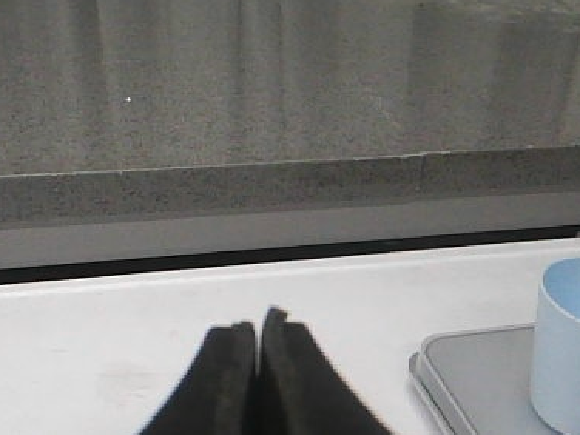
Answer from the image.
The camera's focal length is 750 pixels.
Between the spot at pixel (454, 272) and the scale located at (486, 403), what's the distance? about 20.2 centimeters
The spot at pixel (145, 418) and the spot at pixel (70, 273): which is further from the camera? the spot at pixel (70, 273)
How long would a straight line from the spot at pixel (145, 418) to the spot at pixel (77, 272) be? about 17.5 centimeters
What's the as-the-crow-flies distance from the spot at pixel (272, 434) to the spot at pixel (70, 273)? about 53.9 centimeters
